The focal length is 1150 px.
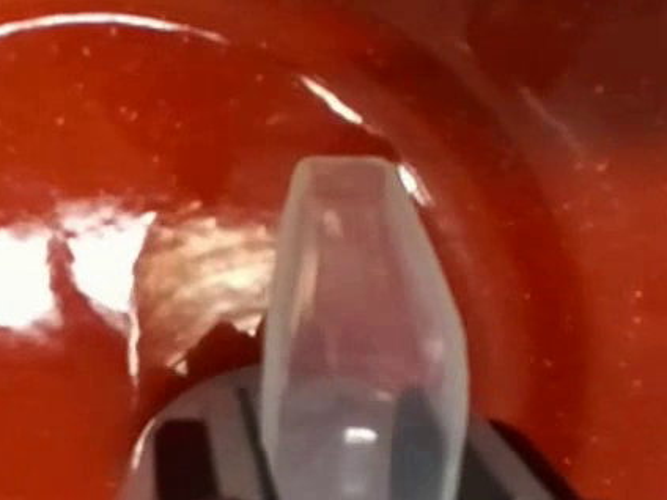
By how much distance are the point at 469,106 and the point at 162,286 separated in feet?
0.222

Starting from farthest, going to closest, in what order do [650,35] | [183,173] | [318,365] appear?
1. [183,173]
2. [650,35]
3. [318,365]

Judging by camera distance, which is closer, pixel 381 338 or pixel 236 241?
pixel 381 338

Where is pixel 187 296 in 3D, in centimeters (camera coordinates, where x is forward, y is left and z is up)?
(23.0, 2.9, -0.9)

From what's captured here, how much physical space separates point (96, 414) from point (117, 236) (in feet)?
0.135

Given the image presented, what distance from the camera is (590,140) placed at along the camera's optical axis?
0.682 feet

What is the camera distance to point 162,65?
0.212 meters

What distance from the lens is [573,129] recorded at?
0.680 feet

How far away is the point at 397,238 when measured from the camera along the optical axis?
0.580 feet

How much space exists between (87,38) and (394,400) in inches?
3.78

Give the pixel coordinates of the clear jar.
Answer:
(359, 323)

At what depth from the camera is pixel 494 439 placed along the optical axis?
0.498ft

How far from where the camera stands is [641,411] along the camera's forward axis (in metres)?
0.229

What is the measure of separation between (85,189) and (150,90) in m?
0.023

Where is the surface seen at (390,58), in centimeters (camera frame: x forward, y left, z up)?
(20.8, -0.9, 3.3)

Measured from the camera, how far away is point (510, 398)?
237mm

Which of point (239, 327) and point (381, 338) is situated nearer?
point (381, 338)

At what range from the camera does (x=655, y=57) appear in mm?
199
